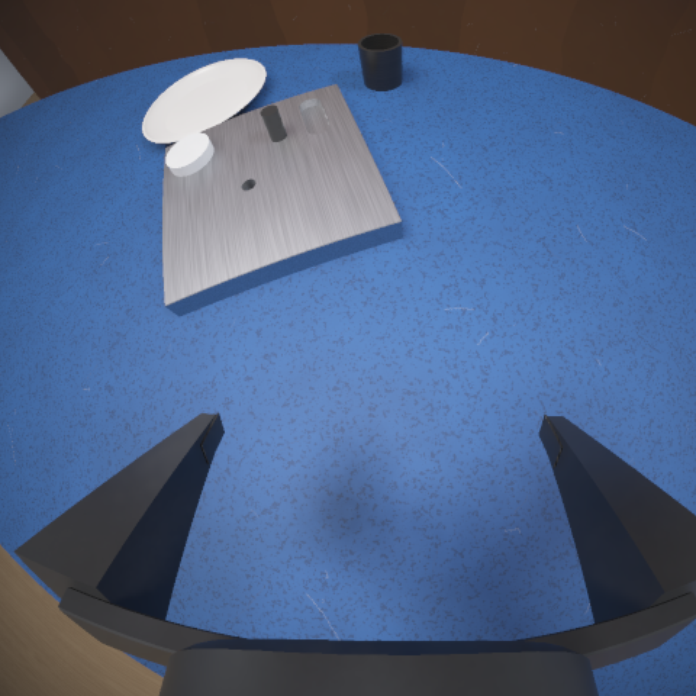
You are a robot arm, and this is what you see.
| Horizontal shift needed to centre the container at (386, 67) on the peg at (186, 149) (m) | 0.187 |
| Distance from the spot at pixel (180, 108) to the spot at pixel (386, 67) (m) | 0.223 |
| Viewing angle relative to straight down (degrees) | 19 |
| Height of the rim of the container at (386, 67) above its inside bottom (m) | 0.042 |
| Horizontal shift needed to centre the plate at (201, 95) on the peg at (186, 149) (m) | 0.109 |
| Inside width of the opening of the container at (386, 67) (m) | 0.033 |
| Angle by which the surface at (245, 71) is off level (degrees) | 25 |
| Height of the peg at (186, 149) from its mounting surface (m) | 0.011 |
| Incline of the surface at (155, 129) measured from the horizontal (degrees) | 27 |
